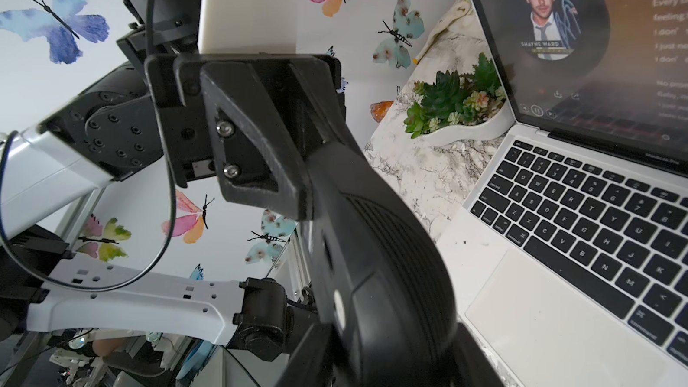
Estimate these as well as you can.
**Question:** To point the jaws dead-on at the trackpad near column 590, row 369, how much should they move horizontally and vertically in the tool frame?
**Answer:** 15.5cm to the right / 13.4cm down

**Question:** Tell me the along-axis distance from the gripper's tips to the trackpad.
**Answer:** Around 7.7cm

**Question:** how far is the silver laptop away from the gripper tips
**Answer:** Around 24.2cm

